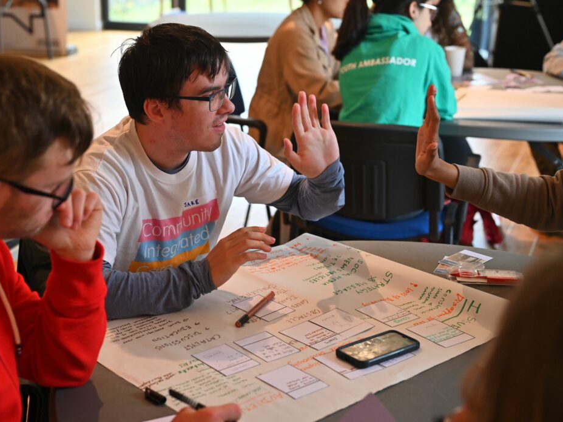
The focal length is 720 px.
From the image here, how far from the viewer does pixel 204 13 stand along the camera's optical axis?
3958 millimetres

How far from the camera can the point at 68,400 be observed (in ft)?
3.62

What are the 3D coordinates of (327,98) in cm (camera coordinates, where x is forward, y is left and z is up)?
(314, -20, 49)

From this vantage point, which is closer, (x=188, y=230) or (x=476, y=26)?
(x=188, y=230)

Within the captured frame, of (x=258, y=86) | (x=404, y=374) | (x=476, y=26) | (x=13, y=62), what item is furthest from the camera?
(x=476, y=26)

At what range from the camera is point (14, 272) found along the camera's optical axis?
1.21m

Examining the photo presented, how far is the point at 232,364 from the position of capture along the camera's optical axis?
118 cm

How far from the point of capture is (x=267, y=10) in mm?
10233

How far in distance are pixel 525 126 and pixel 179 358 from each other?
1910 millimetres

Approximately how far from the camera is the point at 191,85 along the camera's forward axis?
166 cm

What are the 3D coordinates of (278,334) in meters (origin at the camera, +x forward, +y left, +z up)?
(1.27, 0.01, -0.22)

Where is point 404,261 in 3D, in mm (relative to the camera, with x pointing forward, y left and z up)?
(1592, -271, -112)

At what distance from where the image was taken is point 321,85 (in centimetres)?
312

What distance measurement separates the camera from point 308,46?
316 cm

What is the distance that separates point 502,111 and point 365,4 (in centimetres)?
69

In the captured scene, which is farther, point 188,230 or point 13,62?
point 188,230

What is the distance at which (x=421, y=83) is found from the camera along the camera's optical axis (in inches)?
106

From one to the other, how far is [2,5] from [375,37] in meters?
7.40

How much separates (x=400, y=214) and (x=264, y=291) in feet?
3.94

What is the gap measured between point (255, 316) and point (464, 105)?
1.95 meters

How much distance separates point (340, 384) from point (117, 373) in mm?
358

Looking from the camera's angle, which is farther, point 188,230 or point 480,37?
point 480,37

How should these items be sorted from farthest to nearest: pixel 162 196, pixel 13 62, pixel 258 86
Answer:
pixel 258 86 > pixel 162 196 > pixel 13 62
